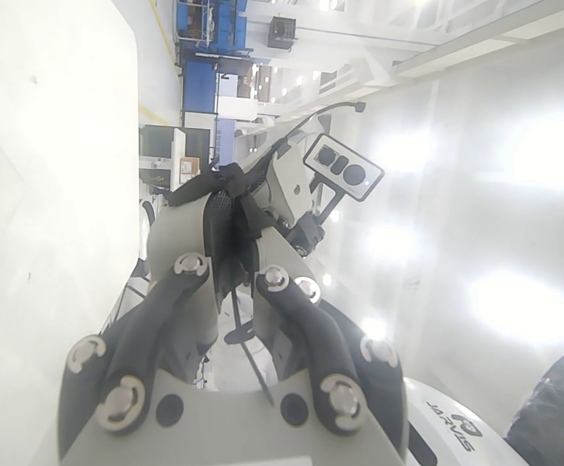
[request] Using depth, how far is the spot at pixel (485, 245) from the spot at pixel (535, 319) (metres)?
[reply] 0.90 metres
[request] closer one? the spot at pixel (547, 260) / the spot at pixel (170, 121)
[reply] The spot at pixel (547, 260)
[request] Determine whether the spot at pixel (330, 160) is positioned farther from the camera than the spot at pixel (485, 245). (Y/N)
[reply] N
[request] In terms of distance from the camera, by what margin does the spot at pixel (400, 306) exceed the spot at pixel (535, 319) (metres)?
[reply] 1.32 metres
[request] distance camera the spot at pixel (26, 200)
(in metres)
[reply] 0.26 metres
